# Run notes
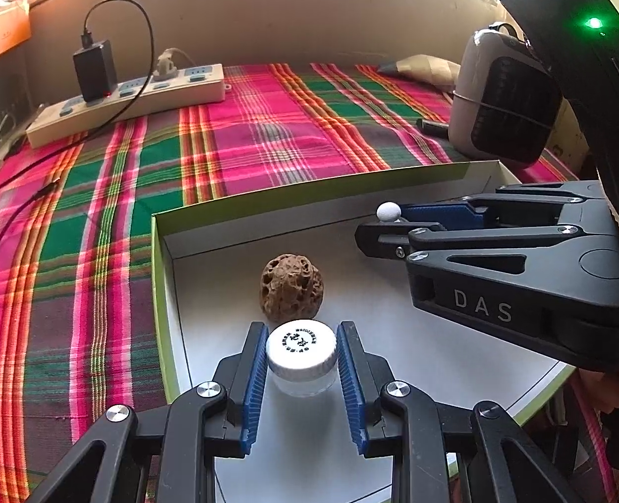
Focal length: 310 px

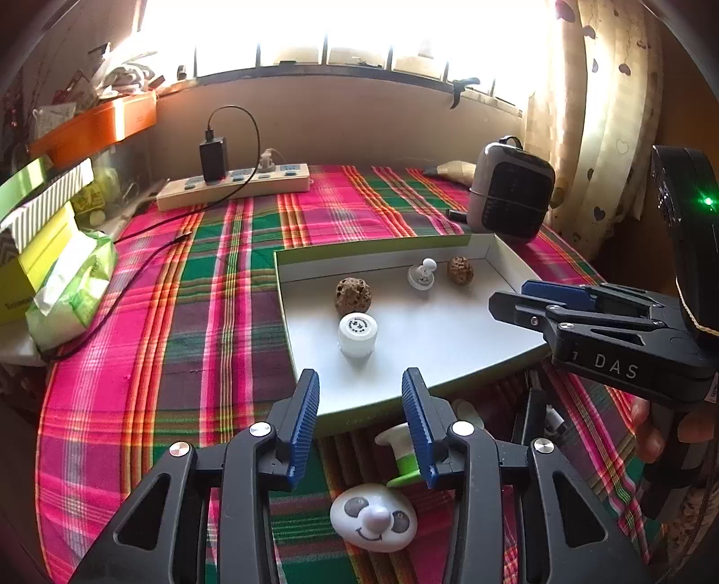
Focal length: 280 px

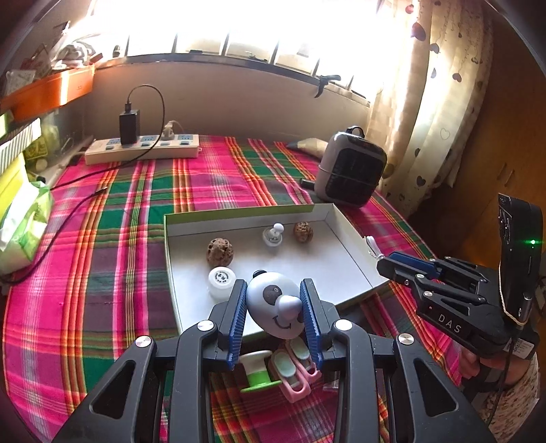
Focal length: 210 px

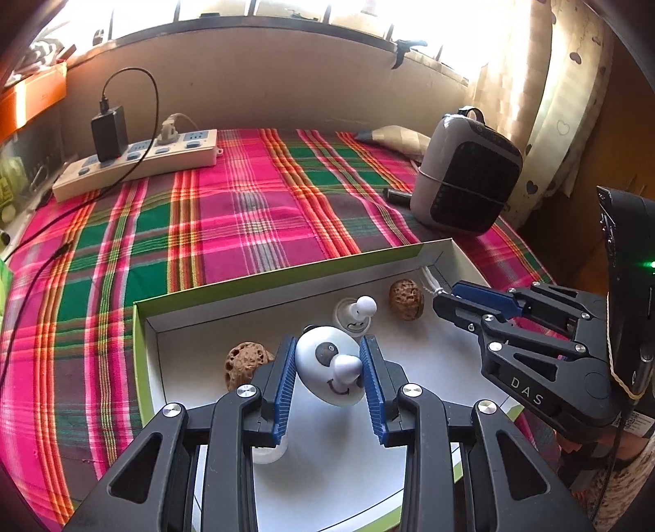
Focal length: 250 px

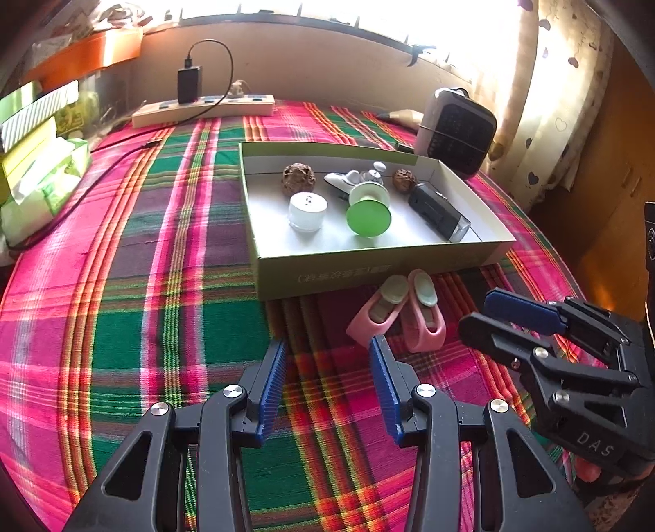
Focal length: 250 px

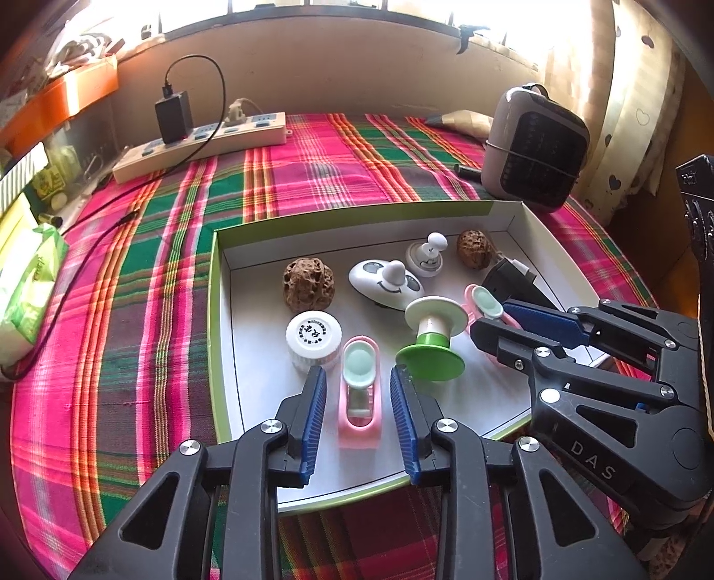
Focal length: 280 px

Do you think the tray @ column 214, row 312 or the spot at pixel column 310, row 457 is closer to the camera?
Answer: the spot at pixel column 310, row 457
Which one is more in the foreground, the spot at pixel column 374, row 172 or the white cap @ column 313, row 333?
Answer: the white cap @ column 313, row 333
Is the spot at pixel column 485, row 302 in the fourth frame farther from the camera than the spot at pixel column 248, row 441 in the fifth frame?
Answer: yes
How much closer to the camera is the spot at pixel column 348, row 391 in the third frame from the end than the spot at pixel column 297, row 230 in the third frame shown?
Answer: 16.3 cm
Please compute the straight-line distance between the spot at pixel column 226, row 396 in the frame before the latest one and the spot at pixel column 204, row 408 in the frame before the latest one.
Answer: roughly 0.9 cm
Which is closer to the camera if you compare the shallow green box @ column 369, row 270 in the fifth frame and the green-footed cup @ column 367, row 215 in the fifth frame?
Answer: the shallow green box
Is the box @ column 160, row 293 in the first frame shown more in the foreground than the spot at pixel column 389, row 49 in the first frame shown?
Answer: yes
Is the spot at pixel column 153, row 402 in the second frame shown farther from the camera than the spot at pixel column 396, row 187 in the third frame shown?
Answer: no
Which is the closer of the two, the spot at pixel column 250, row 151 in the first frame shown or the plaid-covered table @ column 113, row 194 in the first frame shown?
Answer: the plaid-covered table @ column 113, row 194 in the first frame shown
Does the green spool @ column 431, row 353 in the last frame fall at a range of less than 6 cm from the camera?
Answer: no
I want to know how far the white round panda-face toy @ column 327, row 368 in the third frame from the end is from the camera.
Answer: roughly 10.7 cm
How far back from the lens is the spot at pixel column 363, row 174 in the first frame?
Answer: roughly 16.2 cm
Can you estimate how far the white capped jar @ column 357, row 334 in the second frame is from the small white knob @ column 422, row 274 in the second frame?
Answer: roughly 9.1 cm
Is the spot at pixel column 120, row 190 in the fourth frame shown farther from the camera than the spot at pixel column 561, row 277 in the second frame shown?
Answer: no
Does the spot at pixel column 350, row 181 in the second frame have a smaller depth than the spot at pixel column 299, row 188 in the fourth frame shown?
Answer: no
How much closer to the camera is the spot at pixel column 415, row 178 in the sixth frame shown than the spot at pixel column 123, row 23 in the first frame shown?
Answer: 5.0 cm
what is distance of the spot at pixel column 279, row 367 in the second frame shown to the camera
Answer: roughly 18.3 cm
